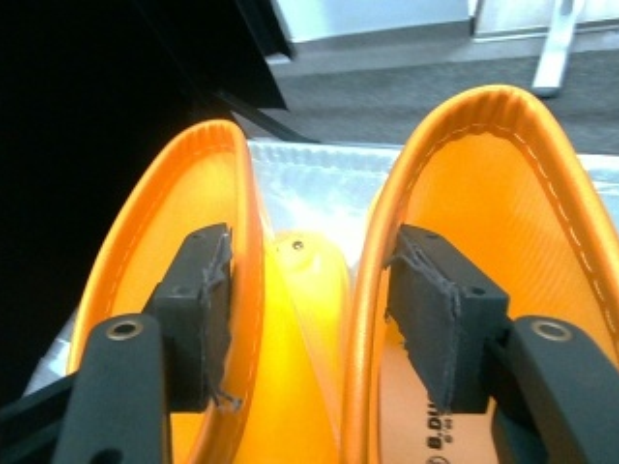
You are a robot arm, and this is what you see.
- the point at (x=72, y=209) camera depth: 1.2 m
- nearest to cam (the point at (x=509, y=33)|the point at (x=43, y=258)): the point at (x=43, y=258)
- farther item, the point at (x=544, y=55) vs the point at (x=41, y=118): the point at (x=544, y=55)
- distance from camera to the point at (x=14, y=370): 1.2 m
- distance camera to the point at (x=403, y=105): 1.6 m
- Euclidean distance the point at (x=403, y=105) to the point at (x=43, y=258): 1.3 m
